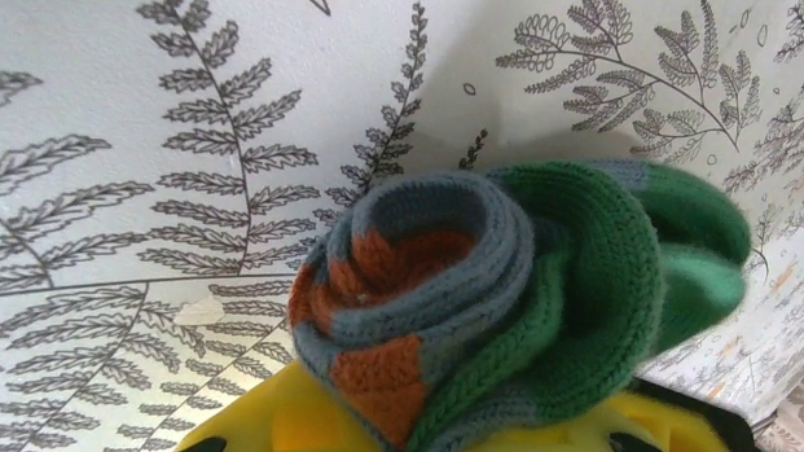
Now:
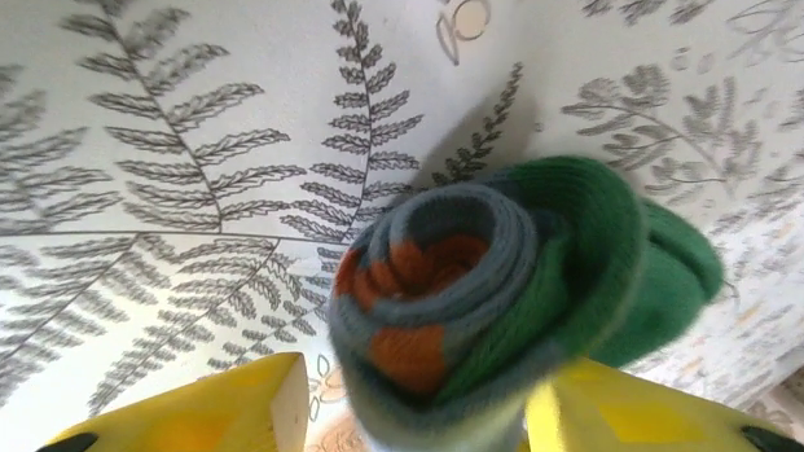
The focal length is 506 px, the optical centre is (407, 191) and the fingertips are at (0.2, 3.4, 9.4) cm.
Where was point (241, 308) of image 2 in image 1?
[125, 379]
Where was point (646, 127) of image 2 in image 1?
[613, 73]
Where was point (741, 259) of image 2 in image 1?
[762, 219]
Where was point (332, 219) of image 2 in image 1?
[215, 246]
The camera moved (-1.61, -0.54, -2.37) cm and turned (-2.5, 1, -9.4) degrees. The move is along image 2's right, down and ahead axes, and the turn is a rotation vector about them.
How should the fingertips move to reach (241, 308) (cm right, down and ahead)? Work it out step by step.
Same point in image 1: (125, 379)
Lens distortion: small
Without the rotation = (125, 379) rotated by (2.5, -1, 9.4) degrees = (92, 307)
Parallax in x = 92 − 241 = -149 px
Pixels from centre = 92 − 407 = -315 px
Depth = (focal length × move right − pixels from centre × move ahead) ÷ parallax = (506 × (-1.61) − (-315) × (-2.37)) ÷ (-149) = (-814.66 − 746.55) ÷ (-149) = -1561.21 ÷ (-149) = 10.5 cm
Right of the camera = (x − centre x) × depth ÷ focal length = (241 − 407) × 10.5 ÷ 506 = -3.4 cm
Down from the camera = (y − centre y) × depth ÷ focal length = (308 − 191) × 10.5 ÷ 506 = 2.4 cm
From the fingertips = (right, down, depth) − fingertips = (-3.4, 2.4, 10.5) − (0.2, 3.4, 9.4) = (-3.6, -1.0, 1.1) cm
If I closed now, would that point be between the fingertips? maybe
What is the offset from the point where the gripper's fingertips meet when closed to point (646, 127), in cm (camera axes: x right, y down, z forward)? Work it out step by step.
Same point in image 1: (613, 73)
Lens distortion: small
Without the rotation = (613, 73) rotated by (2.5, -1, 9.4) degrees = (623, 85)
Parallax in y = 85 − 127 = -42 px
Pixels from centre = 85 − 191 = -106 px
Depth = (focal length × move down − pixels from centre × move ahead) ÷ parallax = (506 × (-0.54) − (-106) × (-2.37)) ÷ (-42) = (-273.24 − 251.22) ÷ (-42) = -524.46 ÷ (-42) = 12.5 cm
Right of the camera = (x − centre x) × depth ÷ focal length = (646 − 407) × 12.5 ÷ 506 = 5.9 cm
Down from the camera = (y − centre y) × depth ÷ focal length = (127 − 191) × 12.5 ÷ 506 = -1.6 cm
From the fingertips = (right, down, depth) − fingertips = (5.9, -1.6, 12.5) − (0.2, 3.4, 9.4) = (5.7, -5.0, 3.1) cm
If I closed now, would that point be between the fingertips? no
